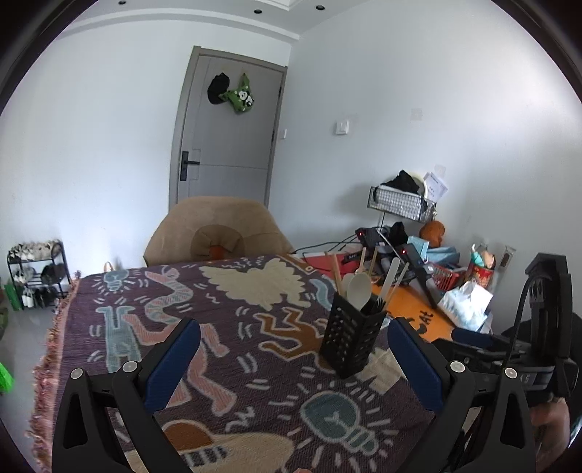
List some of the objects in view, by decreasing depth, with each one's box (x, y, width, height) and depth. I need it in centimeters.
gray door: [178, 55, 105, 148]; 159.9 cm
green bag: [219, 73, 35, 40]; 138.4 cm
brown chair: [144, 196, 149, 70]; 79.3 cm
wire basket: [367, 186, 69, 37]; 71.7 cm
red plastic basket: [432, 264, 29, 28]; 63.7 cm
wooden chopsticks: [324, 251, 21, 46]; 31.2 cm
white spoon: [347, 273, 25, 38]; 29.6 cm
black utensil holder: [319, 293, 67, 86]; 28.7 cm
patterned tablecloth: [31, 255, 401, 218]; 25.8 cm

